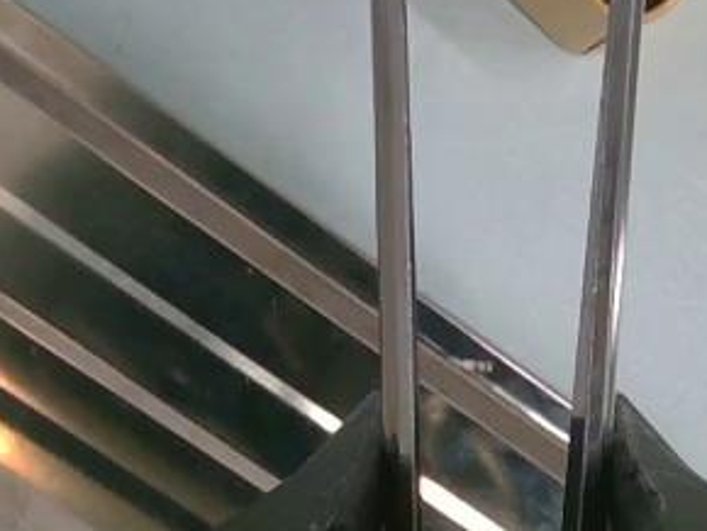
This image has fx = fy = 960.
Q: What's the depth of pixel column 505, row 451 in this frame? Give it in cm.
A: 25.6 cm
Q: How far does pixel column 557, row 298 lie from the point of view of this shot? Give it in cm.
A: 25.6 cm
Q: depth of pixel column 313, row 500
Give it in cm.
A: 10.3 cm
Q: Estimate depth: pixel column 296, row 381. Give it in cm.
A: 25.8 cm
Q: Let me know the depth of pixel column 305, row 283. Give it in cm.
A: 25.3 cm
Q: I'd like to know the distance between pixel column 313, row 500 and pixel column 557, row 298. Give it in cm.
A: 16.5 cm
Q: What depth does the camera see pixel column 354, row 174 at? Give it in cm.
A: 25.5 cm
